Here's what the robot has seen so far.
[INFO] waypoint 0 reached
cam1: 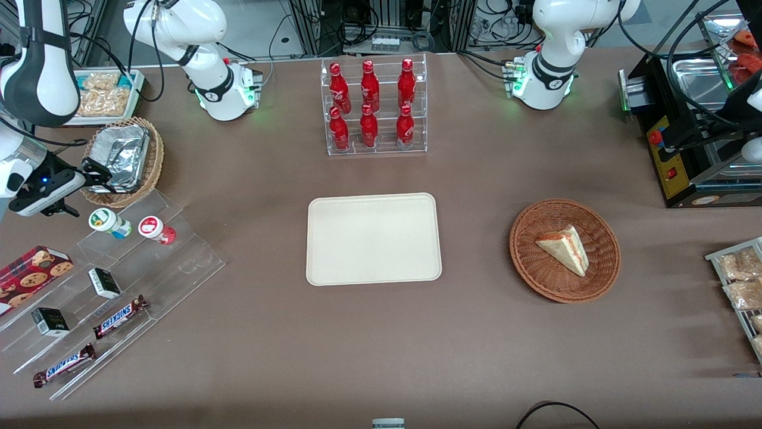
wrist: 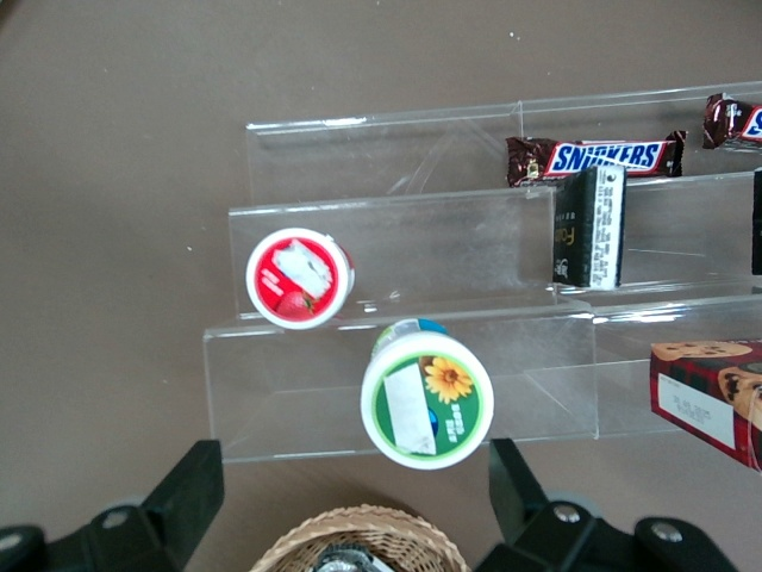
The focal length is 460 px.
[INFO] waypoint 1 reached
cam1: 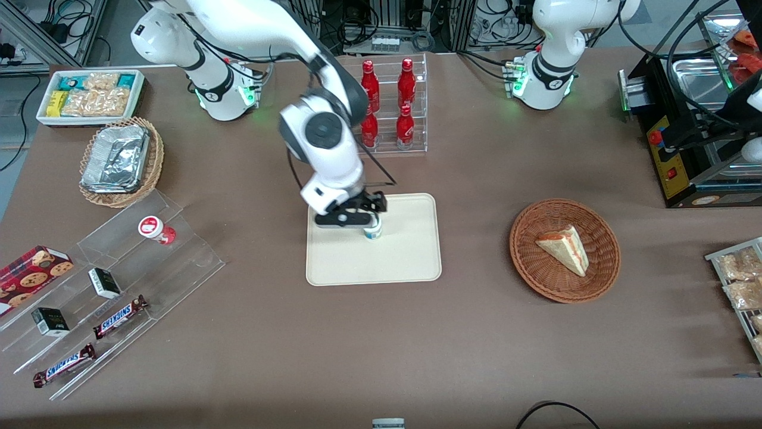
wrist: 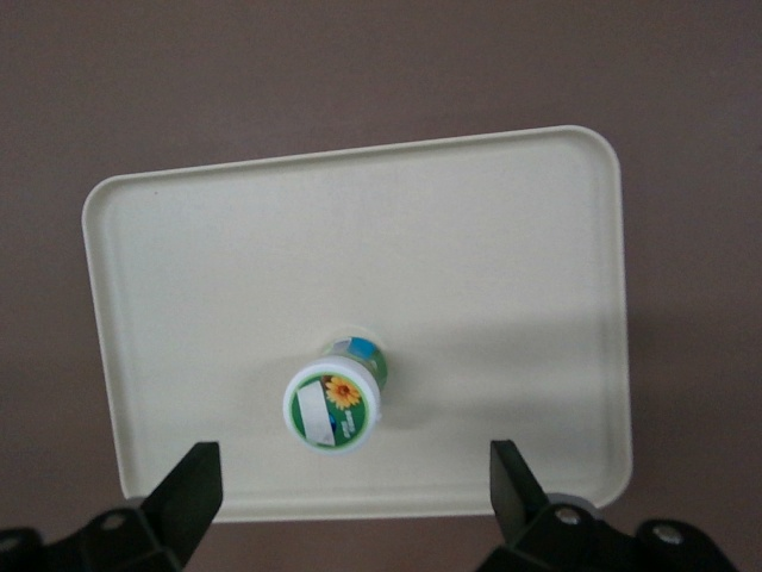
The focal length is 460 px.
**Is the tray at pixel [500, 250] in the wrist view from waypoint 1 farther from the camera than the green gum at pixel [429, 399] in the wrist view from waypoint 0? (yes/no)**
Yes

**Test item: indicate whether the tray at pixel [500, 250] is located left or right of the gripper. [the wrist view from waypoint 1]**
Right

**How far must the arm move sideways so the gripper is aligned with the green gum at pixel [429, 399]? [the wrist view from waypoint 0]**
1.0 inches to the right

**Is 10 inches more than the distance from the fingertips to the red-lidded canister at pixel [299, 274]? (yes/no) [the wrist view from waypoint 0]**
Yes

